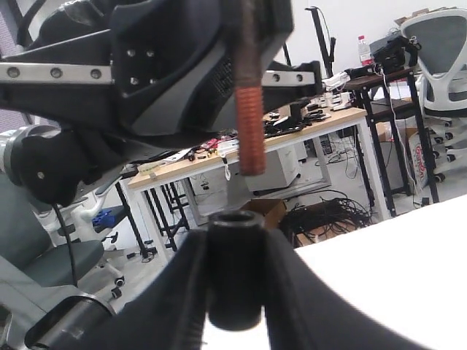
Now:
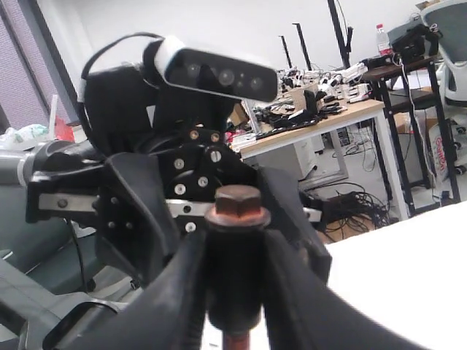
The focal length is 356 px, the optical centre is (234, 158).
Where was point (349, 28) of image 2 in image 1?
[332, 39]
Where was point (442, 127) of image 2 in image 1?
[422, 135]
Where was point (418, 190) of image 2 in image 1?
[399, 197]
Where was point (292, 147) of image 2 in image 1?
[276, 154]
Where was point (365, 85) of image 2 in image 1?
[348, 94]
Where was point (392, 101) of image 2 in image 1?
[373, 110]
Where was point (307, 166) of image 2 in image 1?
[291, 174]
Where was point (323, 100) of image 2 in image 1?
[307, 108]
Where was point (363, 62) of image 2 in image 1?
[345, 71]
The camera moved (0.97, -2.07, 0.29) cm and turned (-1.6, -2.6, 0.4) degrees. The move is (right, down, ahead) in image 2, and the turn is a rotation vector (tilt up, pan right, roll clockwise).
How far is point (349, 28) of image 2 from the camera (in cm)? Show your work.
Same point in image 1: (332, 39)
Lens distortion: small
With the camera's turn undone = (332, 39) rotated by (1.6, 2.6, -0.4) degrees = (350, 25)
Parallax in y = 25 - 28 = -3 px, too small to triangulate
Depth ~ 196.4 cm
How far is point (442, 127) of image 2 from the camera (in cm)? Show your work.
Same point in image 1: (422, 135)
Lens distortion: small
With the camera's turn undone = (422, 135) rotated by (1.6, 2.6, -0.4) degrees = (443, 123)
Parallax in y = 123 - 127 = -4 px, too small to triangulate
Depth ~ 201.8 cm
